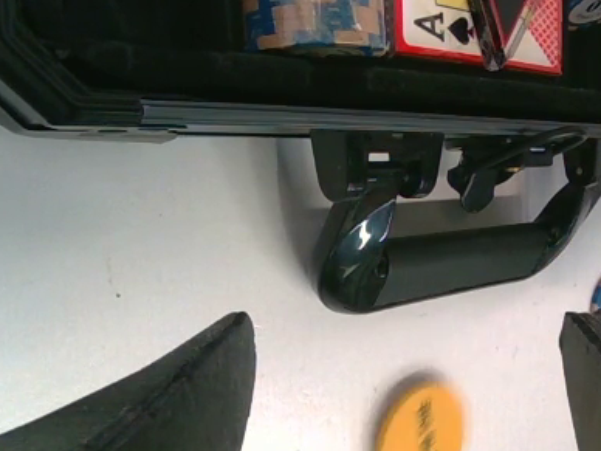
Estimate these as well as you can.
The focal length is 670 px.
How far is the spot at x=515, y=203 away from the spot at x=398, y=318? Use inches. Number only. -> 3.2
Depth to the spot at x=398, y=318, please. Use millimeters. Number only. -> 249
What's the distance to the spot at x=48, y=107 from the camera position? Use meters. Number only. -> 0.132
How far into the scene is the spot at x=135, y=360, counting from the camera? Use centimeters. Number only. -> 19.4
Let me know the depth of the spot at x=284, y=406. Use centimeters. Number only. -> 22.2
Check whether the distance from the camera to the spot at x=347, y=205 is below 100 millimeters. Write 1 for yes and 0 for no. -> 0
